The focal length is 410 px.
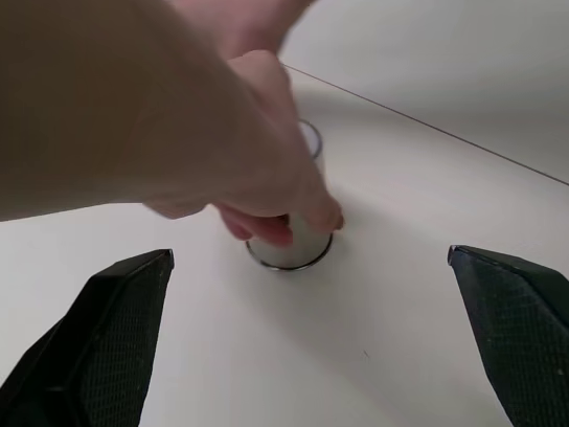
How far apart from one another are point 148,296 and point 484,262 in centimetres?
7.1

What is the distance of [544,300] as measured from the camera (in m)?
0.07

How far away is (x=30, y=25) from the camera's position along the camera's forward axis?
0.252ft

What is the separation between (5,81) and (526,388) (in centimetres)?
11.2

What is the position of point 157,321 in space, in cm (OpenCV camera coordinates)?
(-2.8, 2.4, 9.0)

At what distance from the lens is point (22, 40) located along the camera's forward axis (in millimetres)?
77

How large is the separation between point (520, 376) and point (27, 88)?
10.9cm

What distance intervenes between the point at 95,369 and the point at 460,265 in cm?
8.2

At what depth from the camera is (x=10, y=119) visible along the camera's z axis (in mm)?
81

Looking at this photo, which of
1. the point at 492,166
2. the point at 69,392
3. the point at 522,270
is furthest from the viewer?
the point at 492,166

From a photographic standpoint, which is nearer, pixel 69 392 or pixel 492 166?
pixel 69 392

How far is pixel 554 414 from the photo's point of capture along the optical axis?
0.217 ft

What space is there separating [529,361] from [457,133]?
0.27 m

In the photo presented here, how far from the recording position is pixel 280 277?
0.26 metres

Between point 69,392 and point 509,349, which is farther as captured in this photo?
point 509,349

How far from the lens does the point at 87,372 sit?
0.189 ft

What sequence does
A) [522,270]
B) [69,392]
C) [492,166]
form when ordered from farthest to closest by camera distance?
[492,166], [522,270], [69,392]

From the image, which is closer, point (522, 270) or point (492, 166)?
point (522, 270)

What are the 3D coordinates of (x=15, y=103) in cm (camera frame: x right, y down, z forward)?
(-5.3, -2.2, 8.0)

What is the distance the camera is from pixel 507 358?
7.9cm

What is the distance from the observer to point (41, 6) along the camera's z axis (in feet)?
0.25

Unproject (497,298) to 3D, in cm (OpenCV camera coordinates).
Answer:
(4.2, 1.7, 8.3)
